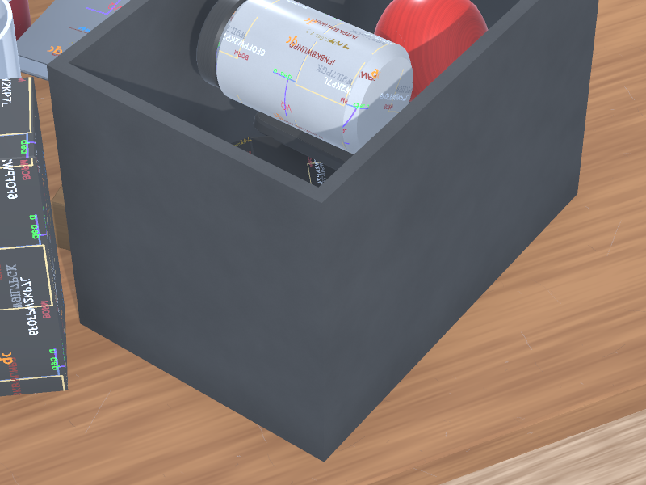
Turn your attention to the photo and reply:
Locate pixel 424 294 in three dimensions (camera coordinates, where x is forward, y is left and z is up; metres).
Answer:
(1.290, -0.064, -0.033)

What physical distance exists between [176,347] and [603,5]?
0.50 metres

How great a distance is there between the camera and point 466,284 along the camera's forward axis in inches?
52.81

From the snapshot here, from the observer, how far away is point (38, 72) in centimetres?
153.5

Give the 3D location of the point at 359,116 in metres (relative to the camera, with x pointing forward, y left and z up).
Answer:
(1.221, -0.022, 0.075)

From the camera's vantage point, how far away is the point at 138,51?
126.0 centimetres

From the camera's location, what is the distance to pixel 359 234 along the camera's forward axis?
1.17 meters

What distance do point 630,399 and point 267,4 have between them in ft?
1.13

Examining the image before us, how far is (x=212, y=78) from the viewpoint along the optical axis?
127.9cm

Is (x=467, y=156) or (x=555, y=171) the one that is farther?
(x=555, y=171)

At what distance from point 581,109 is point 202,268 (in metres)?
0.31

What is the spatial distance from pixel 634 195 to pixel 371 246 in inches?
12.37

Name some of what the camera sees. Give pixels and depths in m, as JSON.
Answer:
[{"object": "jar", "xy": [305, 69], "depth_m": 1.228}]

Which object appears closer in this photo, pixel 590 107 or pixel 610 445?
pixel 590 107

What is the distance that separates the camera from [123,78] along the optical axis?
1.26 meters

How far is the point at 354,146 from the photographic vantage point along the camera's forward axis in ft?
4.06

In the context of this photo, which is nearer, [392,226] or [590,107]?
[392,226]

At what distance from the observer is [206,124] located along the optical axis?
1365mm
